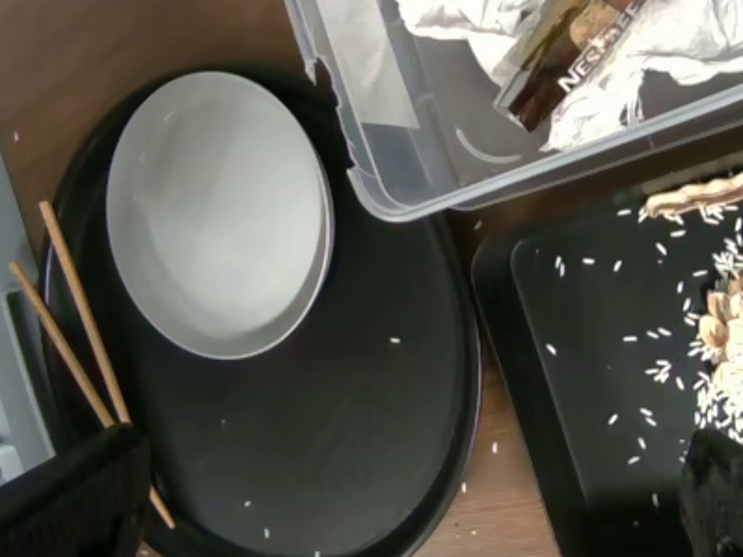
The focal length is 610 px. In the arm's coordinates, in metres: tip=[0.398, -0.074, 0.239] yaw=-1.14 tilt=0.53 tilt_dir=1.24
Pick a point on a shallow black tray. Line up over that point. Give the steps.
Shallow black tray: at (572, 312)
Spot straight below the gripper: (595, 276)
Gap right in the picture ≈ -0.010 m
Gap up in the picture ≈ -0.020 m
Picture right, in the arm's axes = (cos(yaw), sin(yaw)) = (cos(-1.14), sin(-1.14)) = (0.418, -0.909)
Picture up, in the arm's axes = (-sin(yaw), cos(yaw)) = (0.909, 0.418)
Move = gap right × picture right + gap up × picture up = -0.010 × (0.418, -0.909) + (-0.020) × (0.909, 0.418) = (-0.022, 0.001) m
New position = tip + move = (0.398, -0.074) + (-0.022, 0.001) = (0.376, -0.073) m
Distance to move = √((-0.022)² + 0.001²) = 0.022 m
Already lined up (within 0.02 m)? 0.022 ≥ 0.02, so no
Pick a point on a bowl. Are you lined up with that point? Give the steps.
Bowl: at (220, 220)
Spot straight below the gripper: (595, 276)
Gap right in the picture ≈ -0.247 m
Gap up in the picture ≈ 0.022 m
Picture right, in the arm's axes = (cos(yaw), sin(yaw)) = (cos(-1.14), sin(-1.14)) = (0.418, -0.909)
Picture up, in the arm's axes = (-sin(yaw), cos(yaw)) = (0.909, 0.418)
Move = gap right × picture right + gap up × picture up = -0.247 × (0.418, -0.909) + 0.022 × (0.909, 0.418) = (-0.083, 0.234) m
New position = tip + move = (0.398, -0.074) + (-0.083, 0.234) = (0.315, 0.160) m
Distance to move = √((-0.083)² + 0.234²) = 0.248 m
Lined up (within 0.02 m)? 0.248 ≥ 0.02, so no
